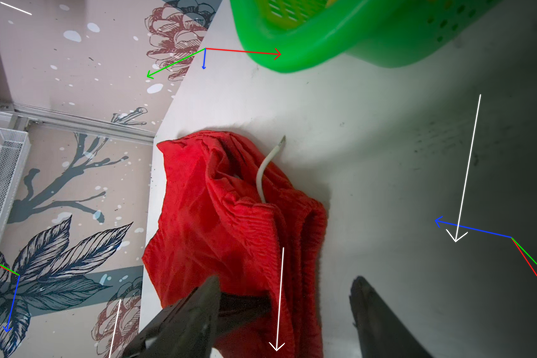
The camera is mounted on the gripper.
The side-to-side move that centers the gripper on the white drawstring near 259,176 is two centimetres left.
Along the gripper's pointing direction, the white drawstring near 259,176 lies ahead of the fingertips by eleven centimetres.
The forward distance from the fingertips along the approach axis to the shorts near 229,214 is eight centimetres.
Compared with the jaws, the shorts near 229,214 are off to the left.
